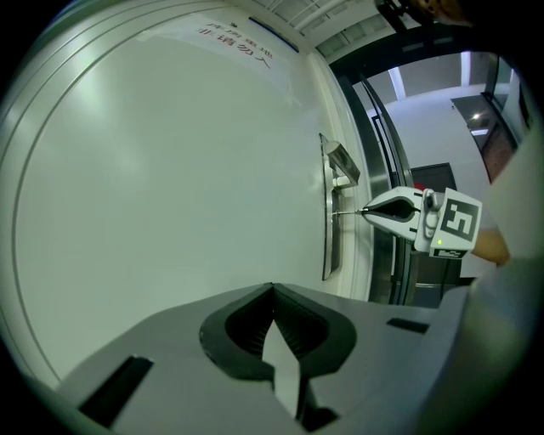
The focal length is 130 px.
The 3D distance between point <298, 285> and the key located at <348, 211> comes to 0.219 metres.
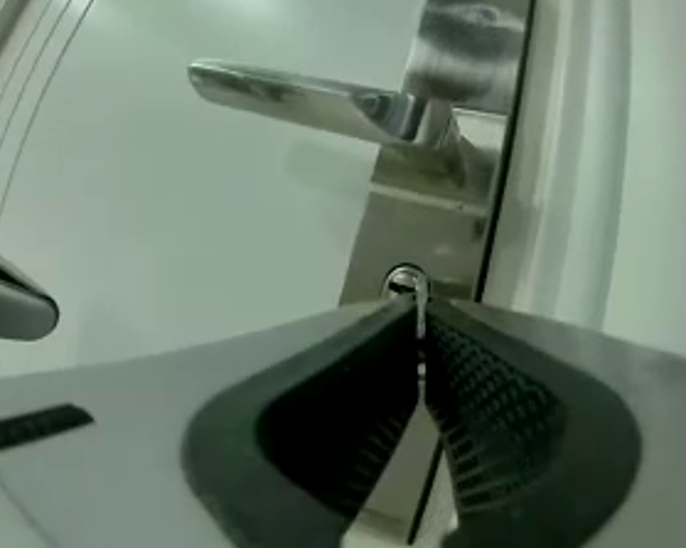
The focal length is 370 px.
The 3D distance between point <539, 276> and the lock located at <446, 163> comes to 0.069 metres.
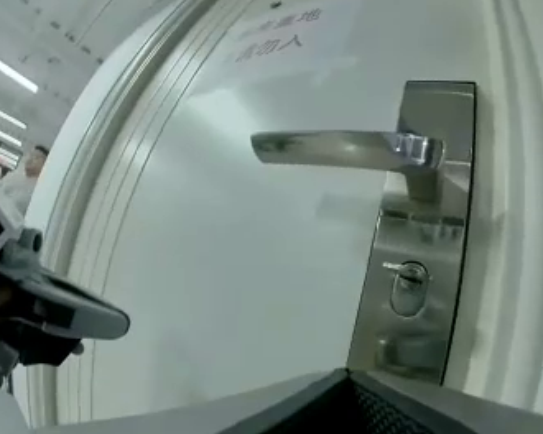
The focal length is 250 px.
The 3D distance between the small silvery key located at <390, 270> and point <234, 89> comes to 0.371 metres.
